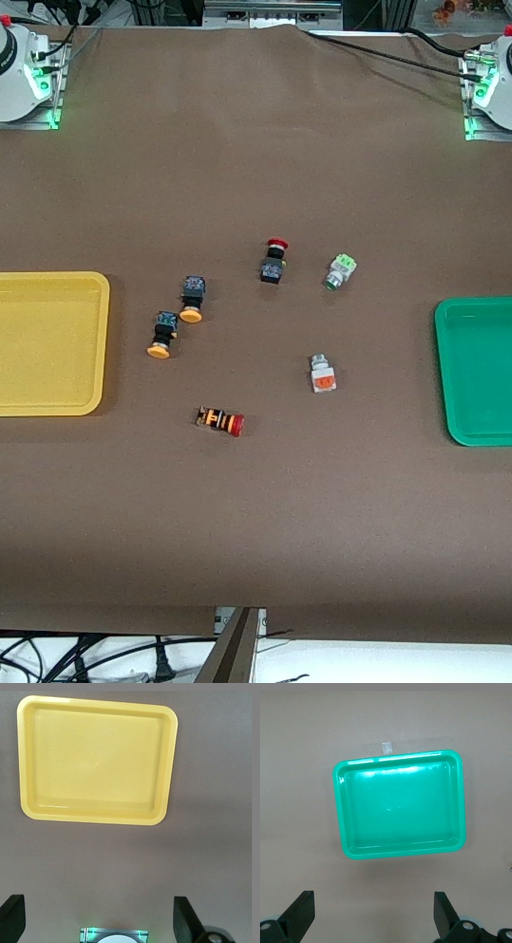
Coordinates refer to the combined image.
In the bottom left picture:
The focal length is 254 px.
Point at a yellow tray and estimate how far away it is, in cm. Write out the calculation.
Pixel: (98, 760)
Endpoints: (18, 756), (171, 767)
Size in pixels = √((171 − 18)² + (767 − 756)²) = 153 px
Real size ≈ 33.2 cm
Depth = focal length × real size ÷ size in pixels = 254 × 33.2 ÷ 153 = 55.1 cm
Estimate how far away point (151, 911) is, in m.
0.703
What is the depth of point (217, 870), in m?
0.671
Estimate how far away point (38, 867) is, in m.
0.648
